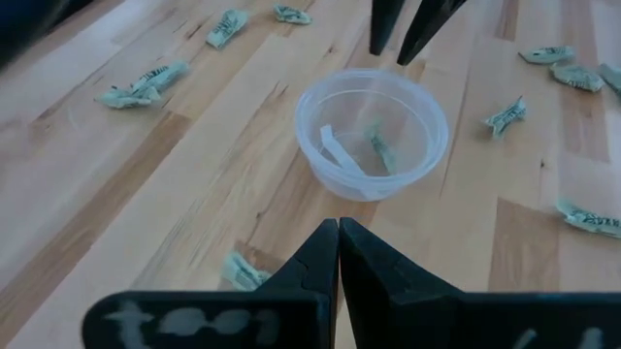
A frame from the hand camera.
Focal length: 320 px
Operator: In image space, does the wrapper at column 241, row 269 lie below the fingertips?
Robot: yes
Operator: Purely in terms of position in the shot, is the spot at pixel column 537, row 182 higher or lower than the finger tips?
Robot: higher
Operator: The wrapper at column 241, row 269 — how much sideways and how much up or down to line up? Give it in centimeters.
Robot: 5.8 centimeters to the left / 7.3 centimeters down
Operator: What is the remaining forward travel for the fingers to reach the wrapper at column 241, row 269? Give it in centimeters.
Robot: roughly 7.7 centimeters
